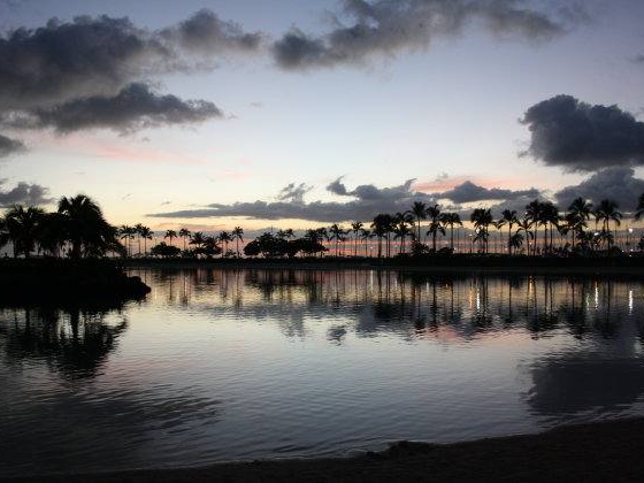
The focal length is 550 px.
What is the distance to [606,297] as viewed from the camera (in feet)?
141

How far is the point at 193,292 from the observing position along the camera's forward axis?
49.2 m

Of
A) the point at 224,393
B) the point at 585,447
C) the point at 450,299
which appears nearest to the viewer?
the point at 585,447

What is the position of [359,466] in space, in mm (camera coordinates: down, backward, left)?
(3512, -8535, -582)

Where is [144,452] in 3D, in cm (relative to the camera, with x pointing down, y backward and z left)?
(374, -960, 314)

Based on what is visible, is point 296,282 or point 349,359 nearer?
point 349,359

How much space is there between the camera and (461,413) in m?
12.0

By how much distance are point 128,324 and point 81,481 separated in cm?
2007

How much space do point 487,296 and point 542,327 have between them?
18475mm

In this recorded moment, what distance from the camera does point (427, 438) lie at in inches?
409

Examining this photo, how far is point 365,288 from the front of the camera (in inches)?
2203

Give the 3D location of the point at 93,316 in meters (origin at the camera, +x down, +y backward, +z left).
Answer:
(4.21, -30.25, 12.75)

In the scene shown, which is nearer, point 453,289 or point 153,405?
point 153,405

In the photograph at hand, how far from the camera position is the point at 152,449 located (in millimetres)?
9770

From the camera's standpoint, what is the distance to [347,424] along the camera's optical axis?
1119 cm

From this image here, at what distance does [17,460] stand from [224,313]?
22764 mm

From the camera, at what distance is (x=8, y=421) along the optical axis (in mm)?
11290

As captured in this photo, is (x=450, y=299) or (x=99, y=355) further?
(x=450, y=299)

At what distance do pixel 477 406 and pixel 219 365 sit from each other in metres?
8.24

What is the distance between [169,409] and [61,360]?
25.0 ft

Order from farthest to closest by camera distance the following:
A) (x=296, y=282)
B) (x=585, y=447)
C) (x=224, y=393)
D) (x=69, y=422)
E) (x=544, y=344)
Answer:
(x=296, y=282) → (x=544, y=344) → (x=224, y=393) → (x=69, y=422) → (x=585, y=447)

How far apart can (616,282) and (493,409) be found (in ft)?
198

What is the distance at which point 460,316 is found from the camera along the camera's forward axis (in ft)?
99.2
